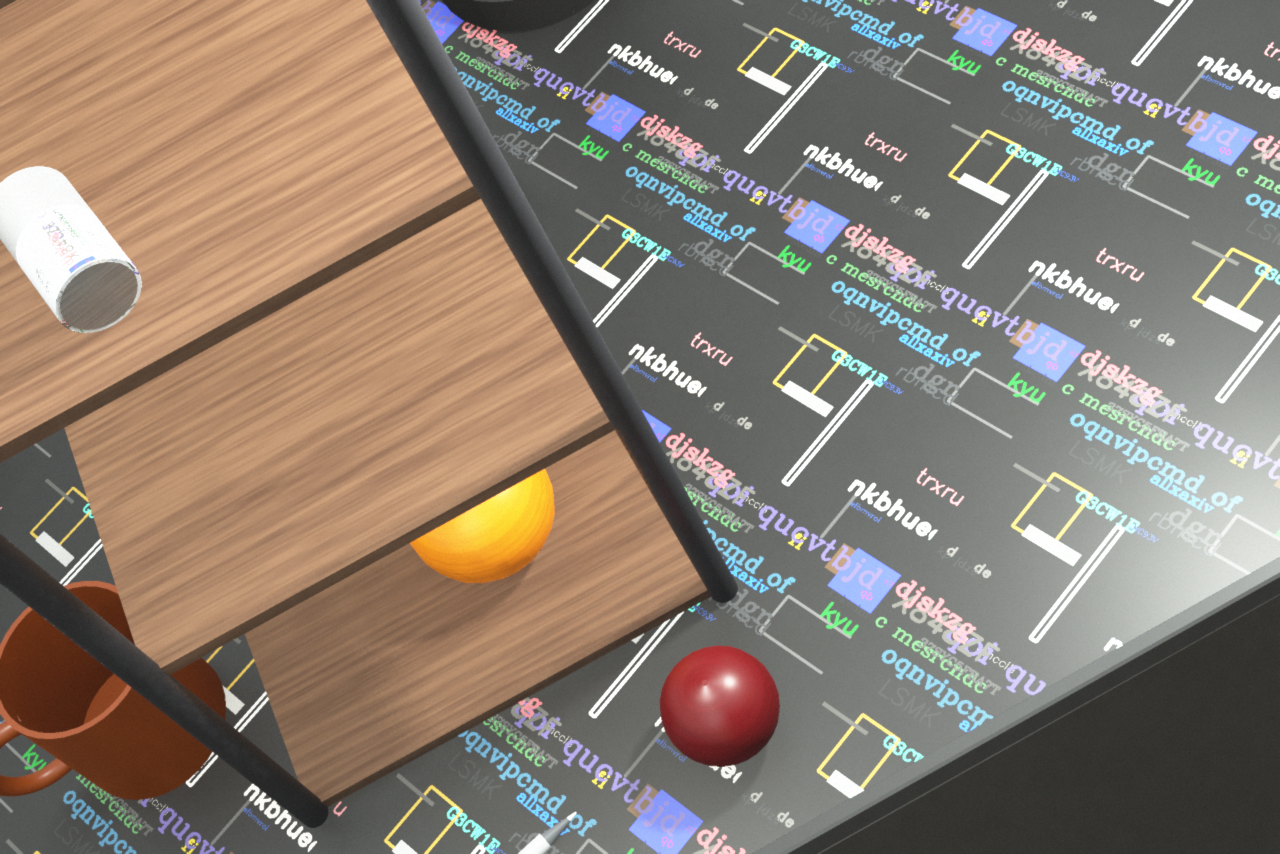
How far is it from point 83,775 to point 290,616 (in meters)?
0.132

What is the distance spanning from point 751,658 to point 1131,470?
0.692 feet

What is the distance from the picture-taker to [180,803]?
1.037 metres

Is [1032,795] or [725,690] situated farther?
[725,690]

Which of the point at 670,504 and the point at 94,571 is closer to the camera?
the point at 670,504

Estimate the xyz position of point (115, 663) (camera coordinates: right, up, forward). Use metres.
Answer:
(-0.218, -0.098, 0.835)

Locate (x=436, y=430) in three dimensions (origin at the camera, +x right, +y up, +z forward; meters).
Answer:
(-0.090, -0.002, 0.886)

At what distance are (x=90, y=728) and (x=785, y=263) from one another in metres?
0.437

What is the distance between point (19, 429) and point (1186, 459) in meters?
0.552

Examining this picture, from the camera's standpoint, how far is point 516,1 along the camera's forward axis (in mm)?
1215

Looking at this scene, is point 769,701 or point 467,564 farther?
point 467,564

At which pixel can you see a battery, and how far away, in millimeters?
(66, 251), 714 millimeters

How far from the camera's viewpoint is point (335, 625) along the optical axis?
105.6 cm

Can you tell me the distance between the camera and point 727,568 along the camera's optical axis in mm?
992

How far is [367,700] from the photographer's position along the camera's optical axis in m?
1.028

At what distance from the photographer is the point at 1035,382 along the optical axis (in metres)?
1.021

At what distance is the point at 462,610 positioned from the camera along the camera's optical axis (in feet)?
3.408

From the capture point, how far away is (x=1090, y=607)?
95.3 centimetres
